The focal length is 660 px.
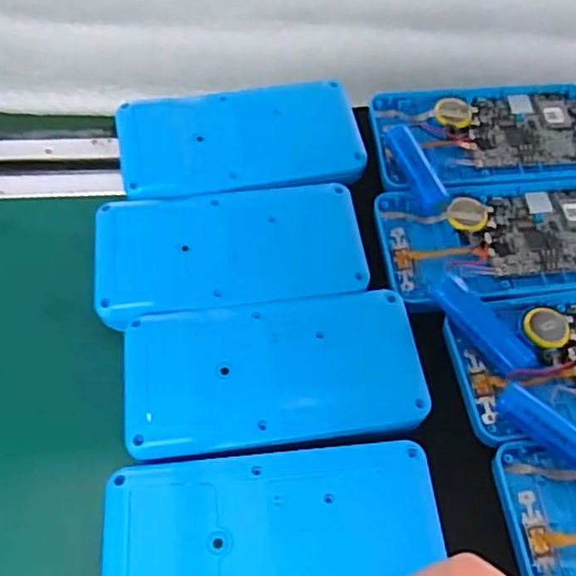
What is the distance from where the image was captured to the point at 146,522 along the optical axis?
0.787 feet

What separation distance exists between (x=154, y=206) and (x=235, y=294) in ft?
0.198

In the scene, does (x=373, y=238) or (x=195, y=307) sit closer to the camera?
(x=195, y=307)

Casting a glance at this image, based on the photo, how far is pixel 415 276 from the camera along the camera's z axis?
12.08 inches

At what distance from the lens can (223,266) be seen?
296mm

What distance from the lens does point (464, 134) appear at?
0.346 m

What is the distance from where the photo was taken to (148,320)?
28.0 cm

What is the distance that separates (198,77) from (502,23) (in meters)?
0.203

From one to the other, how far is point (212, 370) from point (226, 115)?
0.455 feet

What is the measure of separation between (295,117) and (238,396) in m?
0.151

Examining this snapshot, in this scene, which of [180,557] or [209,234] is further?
[209,234]

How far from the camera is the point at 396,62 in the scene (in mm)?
394

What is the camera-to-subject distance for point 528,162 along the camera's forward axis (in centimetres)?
34.0

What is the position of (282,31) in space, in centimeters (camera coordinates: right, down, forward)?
(-0.3, -15.9, 40.7)

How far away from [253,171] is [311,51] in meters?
0.117

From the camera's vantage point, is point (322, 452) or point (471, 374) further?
point (471, 374)

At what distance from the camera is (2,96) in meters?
0.366

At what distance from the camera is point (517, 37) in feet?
1.374

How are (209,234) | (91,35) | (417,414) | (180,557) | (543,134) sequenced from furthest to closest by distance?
(91,35), (543,134), (209,234), (417,414), (180,557)

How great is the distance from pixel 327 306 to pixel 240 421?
62 millimetres

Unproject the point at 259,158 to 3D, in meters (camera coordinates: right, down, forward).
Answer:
(-0.014, -0.064, 0.328)

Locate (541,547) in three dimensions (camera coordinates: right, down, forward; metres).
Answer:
(0.094, 0.096, 0.244)

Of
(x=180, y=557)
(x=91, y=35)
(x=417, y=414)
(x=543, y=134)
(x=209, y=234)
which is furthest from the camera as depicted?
(x=91, y=35)
